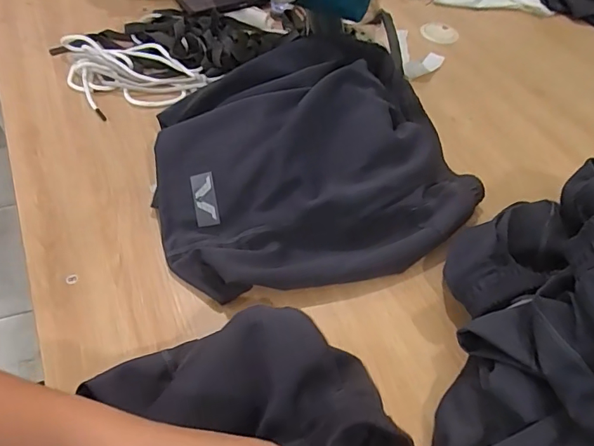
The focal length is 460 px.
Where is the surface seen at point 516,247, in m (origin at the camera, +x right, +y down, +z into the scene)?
(0.226, 0.025, 0.475)

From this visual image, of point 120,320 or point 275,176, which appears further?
point 275,176

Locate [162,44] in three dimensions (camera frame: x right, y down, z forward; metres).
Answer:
(-0.197, -0.260, 0.672)

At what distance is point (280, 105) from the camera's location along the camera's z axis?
1.711 ft

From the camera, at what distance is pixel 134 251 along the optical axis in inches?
19.43

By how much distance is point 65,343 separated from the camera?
0.428 metres

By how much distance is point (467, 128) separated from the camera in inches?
26.25

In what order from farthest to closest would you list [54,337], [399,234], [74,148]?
[74,148], [399,234], [54,337]

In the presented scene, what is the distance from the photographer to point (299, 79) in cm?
54.1

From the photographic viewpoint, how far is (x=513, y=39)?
2.691 ft

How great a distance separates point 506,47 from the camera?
0.804 m

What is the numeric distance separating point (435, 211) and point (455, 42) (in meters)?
0.423

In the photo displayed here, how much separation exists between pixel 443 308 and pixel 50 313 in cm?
39.0

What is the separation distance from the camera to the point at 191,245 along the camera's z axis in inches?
19.67

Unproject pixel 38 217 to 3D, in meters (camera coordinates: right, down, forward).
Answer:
(-0.290, -0.006, 0.516)

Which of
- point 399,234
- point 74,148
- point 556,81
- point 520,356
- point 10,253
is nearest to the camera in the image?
point 520,356

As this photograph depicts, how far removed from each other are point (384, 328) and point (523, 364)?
127 millimetres

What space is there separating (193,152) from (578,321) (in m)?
0.401

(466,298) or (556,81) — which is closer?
(466,298)

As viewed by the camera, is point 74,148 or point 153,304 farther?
point 74,148

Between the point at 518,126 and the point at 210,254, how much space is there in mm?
498

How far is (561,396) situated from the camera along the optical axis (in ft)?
1.125

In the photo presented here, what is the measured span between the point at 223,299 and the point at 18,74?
50.4 centimetres
